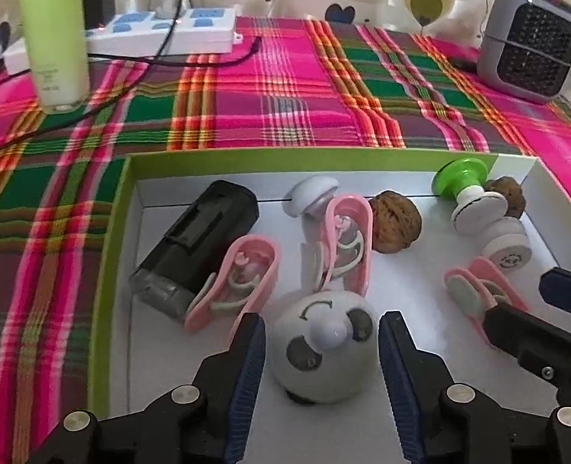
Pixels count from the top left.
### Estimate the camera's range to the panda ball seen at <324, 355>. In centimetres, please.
12.1 cm

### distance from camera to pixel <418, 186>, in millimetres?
200 mm

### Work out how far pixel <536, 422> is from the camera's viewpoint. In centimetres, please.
6.2 cm

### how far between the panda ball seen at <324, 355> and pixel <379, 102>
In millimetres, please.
223 mm

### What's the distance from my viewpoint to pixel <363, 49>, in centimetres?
36.5 cm

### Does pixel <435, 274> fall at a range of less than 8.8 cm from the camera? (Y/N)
N

